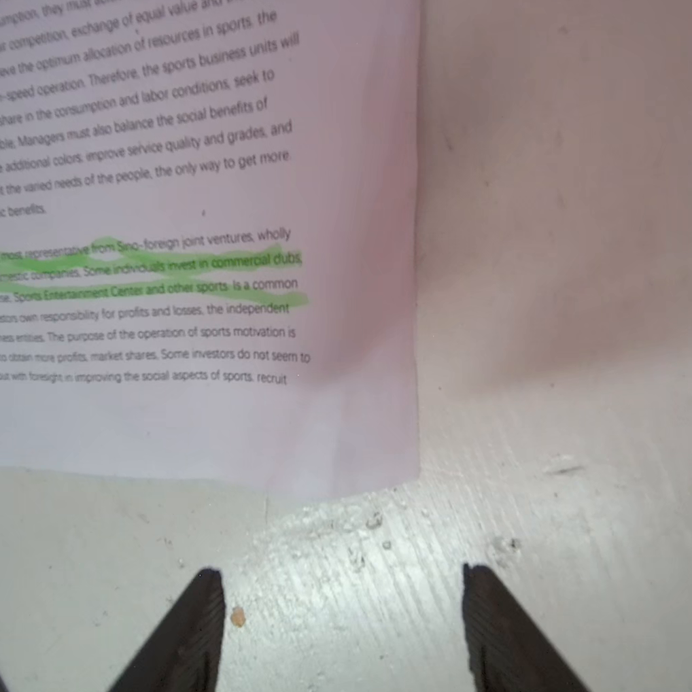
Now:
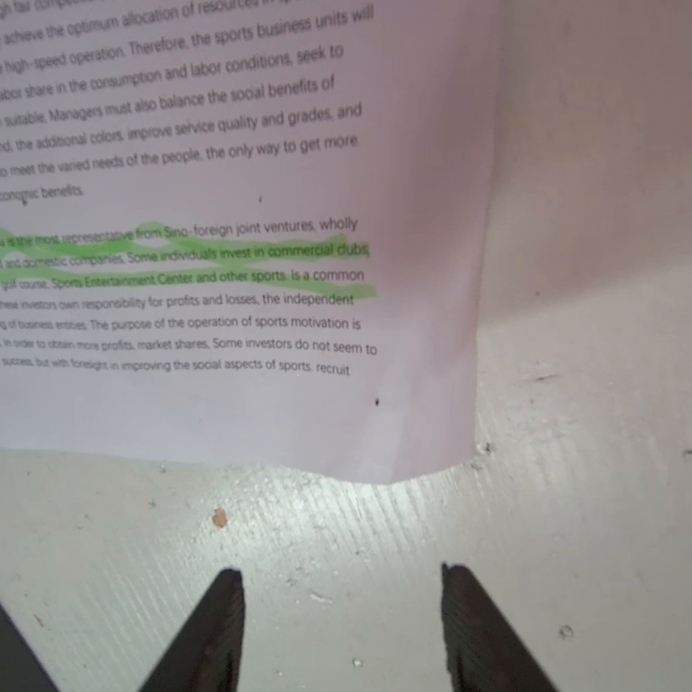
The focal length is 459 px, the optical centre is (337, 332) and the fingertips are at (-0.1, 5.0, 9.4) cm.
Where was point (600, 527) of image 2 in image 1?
[643, 632]
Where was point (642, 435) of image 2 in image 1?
[678, 530]
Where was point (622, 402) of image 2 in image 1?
[652, 495]
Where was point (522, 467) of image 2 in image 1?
[551, 565]
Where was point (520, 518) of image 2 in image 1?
[554, 620]
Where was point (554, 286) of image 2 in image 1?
[566, 375]
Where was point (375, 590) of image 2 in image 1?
out of view
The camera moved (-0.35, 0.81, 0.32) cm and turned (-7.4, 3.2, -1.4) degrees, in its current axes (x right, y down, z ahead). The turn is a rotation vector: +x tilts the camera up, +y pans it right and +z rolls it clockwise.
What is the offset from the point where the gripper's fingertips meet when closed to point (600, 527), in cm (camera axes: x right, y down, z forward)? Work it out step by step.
Match in image 1: (643, 632)
Lens distortion: small, but non-square pixels can throw off triangulation
Estimated depth ~ 14.3 cm
Right of the camera ~ 8.2 cm
Down from the camera ~ 5.7 cm
Offset = (right, down, depth) - fingertips = (8.2, 5.7, 14.3) - (-0.1, 5.0, 9.4) = (8.3, 0.7, 4.9) cm
Between the fingers? no
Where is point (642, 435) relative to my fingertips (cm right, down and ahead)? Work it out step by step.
Match in image 1: (678, 530)
Lens distortion: small, but non-square pixels can throw off triangulation
Estimated depth ~ 13.2 cm
Right of the camera ~ 8.8 cm
Down from the camera ~ 2.8 cm
Offset = (right, down, depth) - fingertips = (8.8, 2.8, 13.2) - (-0.1, 5.0, 9.4) = (8.9, -2.2, 3.8) cm
Between the fingers? no
